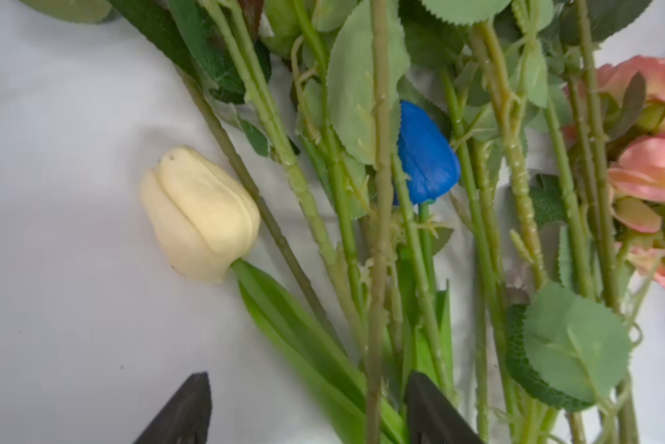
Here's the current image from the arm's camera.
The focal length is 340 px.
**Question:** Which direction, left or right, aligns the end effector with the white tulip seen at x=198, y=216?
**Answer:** My answer: left.

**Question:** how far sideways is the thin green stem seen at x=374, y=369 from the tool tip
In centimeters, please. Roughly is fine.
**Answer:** About 2 cm right.

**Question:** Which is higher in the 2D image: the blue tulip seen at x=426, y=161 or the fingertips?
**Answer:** The blue tulip seen at x=426, y=161 is higher in the 2D image.

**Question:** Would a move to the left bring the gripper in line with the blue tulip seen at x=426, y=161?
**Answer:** nope

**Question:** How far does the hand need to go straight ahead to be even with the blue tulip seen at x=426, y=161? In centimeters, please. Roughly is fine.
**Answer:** I'd say 6 cm.

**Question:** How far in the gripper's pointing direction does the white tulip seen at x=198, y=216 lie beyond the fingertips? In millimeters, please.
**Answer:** 25 mm forward.

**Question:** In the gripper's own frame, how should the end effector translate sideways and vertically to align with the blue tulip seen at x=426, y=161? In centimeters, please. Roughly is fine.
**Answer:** Shift 5 cm right and 4 cm up.

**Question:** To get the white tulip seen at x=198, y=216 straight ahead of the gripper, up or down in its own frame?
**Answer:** Shift up.

